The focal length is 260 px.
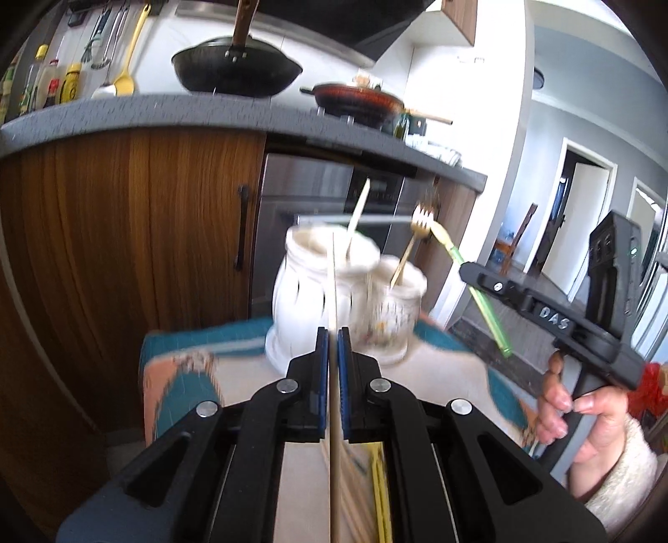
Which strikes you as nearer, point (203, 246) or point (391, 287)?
point (391, 287)

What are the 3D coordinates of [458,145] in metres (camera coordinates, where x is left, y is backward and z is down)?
(-0.619, -1.023, -0.624)

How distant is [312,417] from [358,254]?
173 mm

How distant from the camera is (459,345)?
373mm

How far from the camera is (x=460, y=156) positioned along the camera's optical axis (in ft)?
3.236

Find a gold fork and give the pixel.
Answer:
(411, 247)

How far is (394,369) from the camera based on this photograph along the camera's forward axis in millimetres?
307

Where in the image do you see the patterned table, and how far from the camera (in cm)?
(180, 368), 22.9 cm

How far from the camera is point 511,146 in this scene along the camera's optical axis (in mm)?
824

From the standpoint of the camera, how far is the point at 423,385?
0.289 metres

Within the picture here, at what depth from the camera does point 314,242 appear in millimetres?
242

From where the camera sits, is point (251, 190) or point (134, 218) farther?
point (251, 190)

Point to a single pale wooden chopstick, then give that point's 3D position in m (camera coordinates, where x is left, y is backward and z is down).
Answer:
(333, 293), at (-0.002, -0.150, 0.011)

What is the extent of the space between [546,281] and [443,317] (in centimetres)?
306.9

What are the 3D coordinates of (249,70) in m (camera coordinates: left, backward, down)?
(0.179, -0.416, -0.452)

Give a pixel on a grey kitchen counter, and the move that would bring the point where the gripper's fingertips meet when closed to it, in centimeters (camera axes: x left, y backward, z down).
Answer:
(167, 113), offset (20.4, -9.6, -23.6)

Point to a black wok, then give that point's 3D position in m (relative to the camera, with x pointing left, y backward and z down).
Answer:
(237, 67), at (0.201, -0.393, -0.446)

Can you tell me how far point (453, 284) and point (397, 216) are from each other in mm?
753

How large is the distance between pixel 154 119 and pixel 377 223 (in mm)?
487

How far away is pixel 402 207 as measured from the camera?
68.7 cm

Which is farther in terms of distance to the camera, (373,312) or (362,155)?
(362,155)

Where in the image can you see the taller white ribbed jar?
[301, 293]

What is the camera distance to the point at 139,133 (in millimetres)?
232
